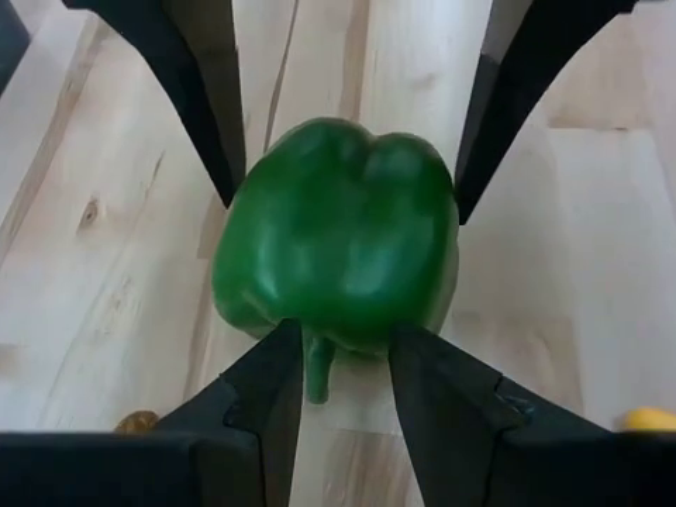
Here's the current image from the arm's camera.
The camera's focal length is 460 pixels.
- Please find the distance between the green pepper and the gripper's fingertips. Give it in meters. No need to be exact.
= 0.02
